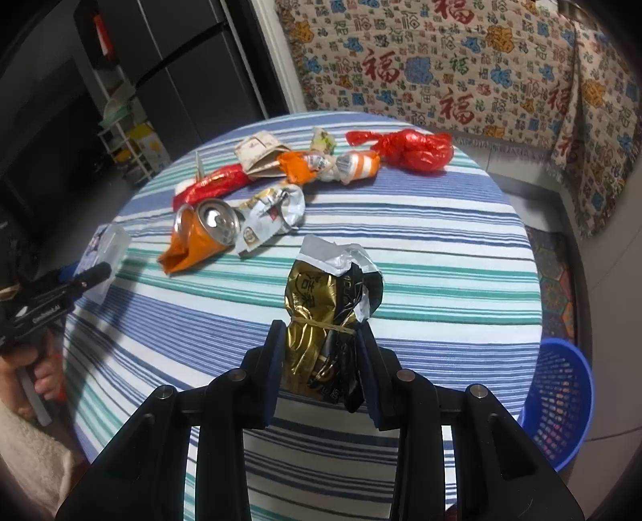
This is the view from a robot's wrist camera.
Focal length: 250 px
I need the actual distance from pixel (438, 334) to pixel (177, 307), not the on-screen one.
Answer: Around 9.1 inches, point to point.
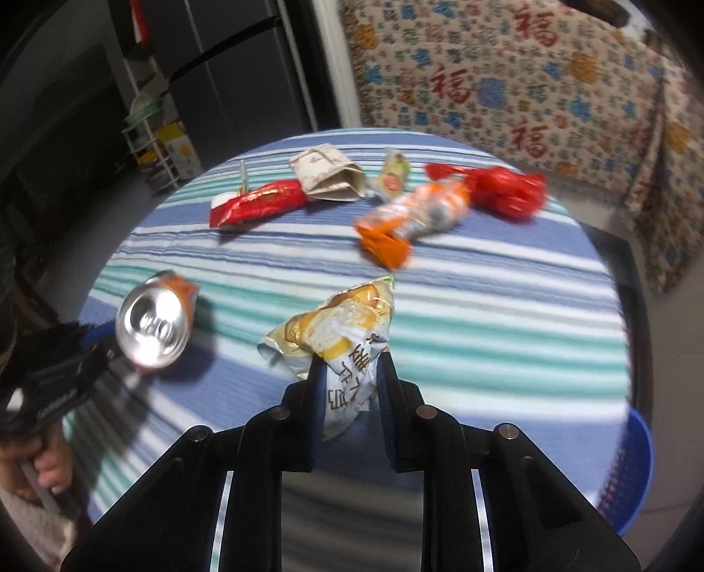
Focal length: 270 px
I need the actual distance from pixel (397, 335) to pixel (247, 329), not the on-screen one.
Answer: Around 4.5 inches, point to point.
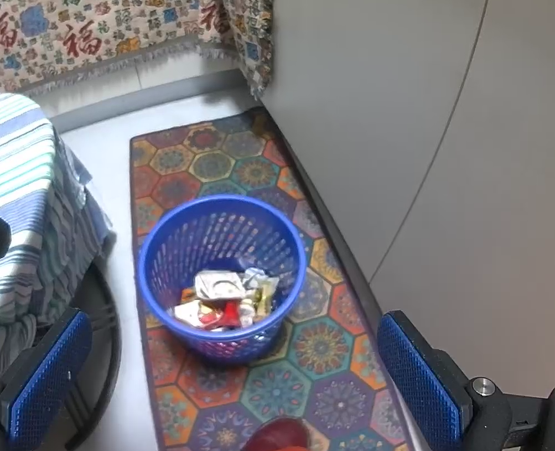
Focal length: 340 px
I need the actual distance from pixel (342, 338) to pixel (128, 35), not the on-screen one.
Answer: Around 39.6 inches, point to point.
